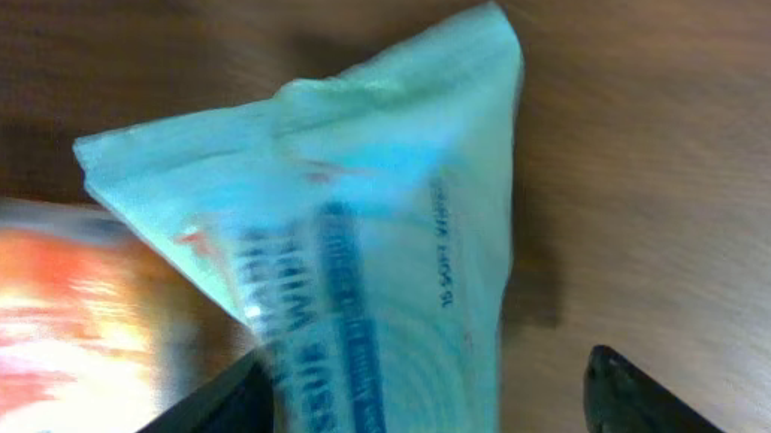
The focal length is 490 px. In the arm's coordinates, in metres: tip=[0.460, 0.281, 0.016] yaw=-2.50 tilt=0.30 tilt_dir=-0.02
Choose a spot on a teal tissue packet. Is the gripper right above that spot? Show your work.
Teal tissue packet: pixel (319, 196)
Spot straight below the gripper: (431, 370)
Offset right in the picture ≈ -0.017 m
Offset up in the picture ≈ 0.037 m
Picture right, in the arm's axes = (cos(yaw), sin(yaw)) = (cos(-2.50), sin(-2.50)) = (-0.801, -0.598)
Picture up, in the arm's axes = (-sin(yaw), cos(yaw)) = (0.598, -0.801)
Move = offset right × picture right + offset up × picture up = -0.017 × (-0.801, -0.598) + 0.037 × (0.598, -0.801) = (0.036, -0.019) m
Target = tip + move = (0.460, 0.281) + (0.036, -0.019) = (0.496, 0.262) m
Distance to move = √(0.036² + (-0.019)²) = 0.041 m
Lined up (within 0.02 m)? 0.041 ≥ 0.02, so no
